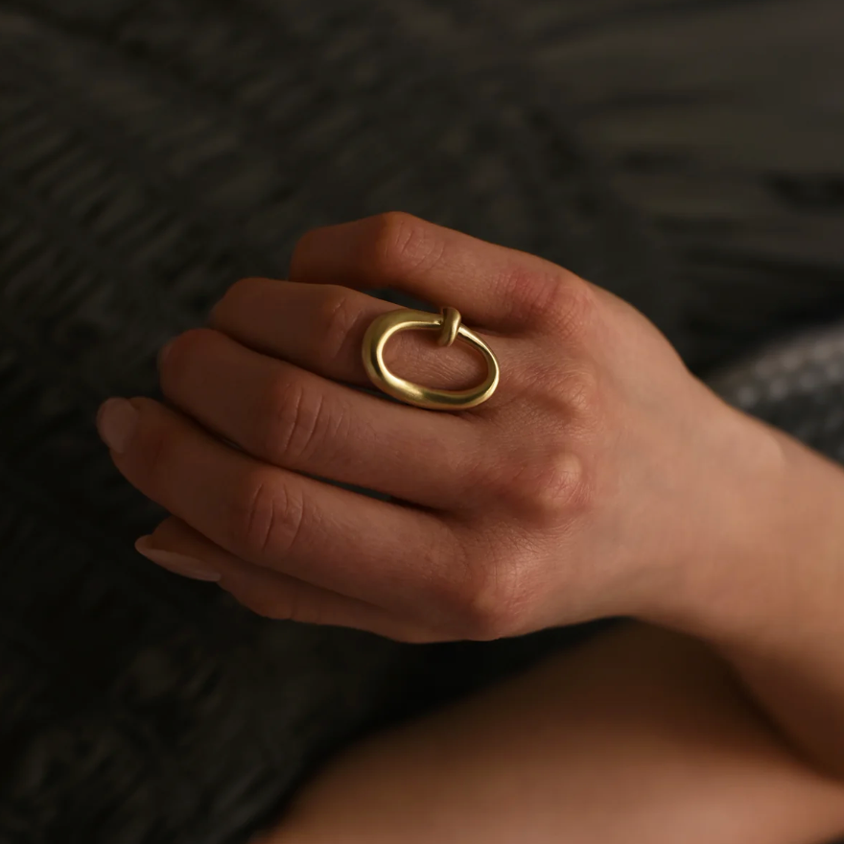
(1) How much jaw opening does the brass oval ring at [446, 339] require (centimeters)?
Solution: The brass oval ring at [446, 339]: about 2.1 cm.
(2) What's the depth to the brass oval ring at [446, 339] (centimeters)?
Solution: 26.8 cm, roughly.
